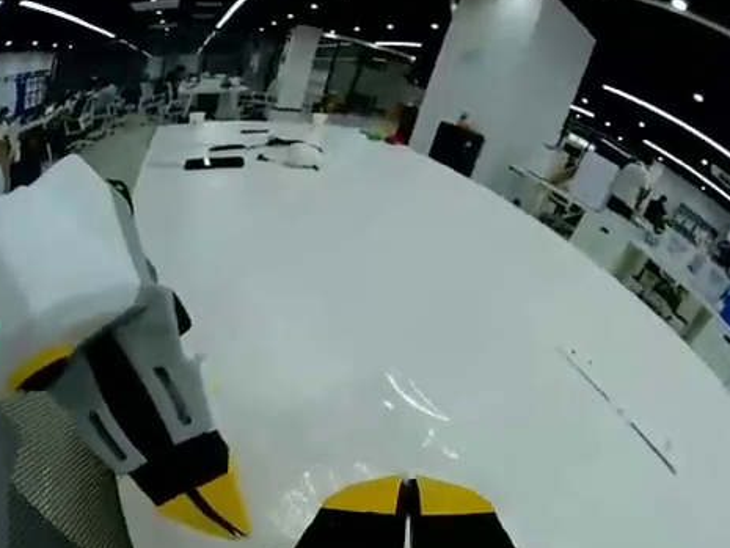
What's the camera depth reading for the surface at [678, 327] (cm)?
237 centimeters.

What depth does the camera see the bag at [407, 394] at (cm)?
32 centimeters.

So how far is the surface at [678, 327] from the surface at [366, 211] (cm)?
384 centimeters.

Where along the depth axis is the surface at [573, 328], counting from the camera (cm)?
50 centimeters.

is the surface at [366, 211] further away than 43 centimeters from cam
Yep.

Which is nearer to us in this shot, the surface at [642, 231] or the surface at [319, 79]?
The surface at [642, 231].

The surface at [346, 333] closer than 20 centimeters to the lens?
Nope.

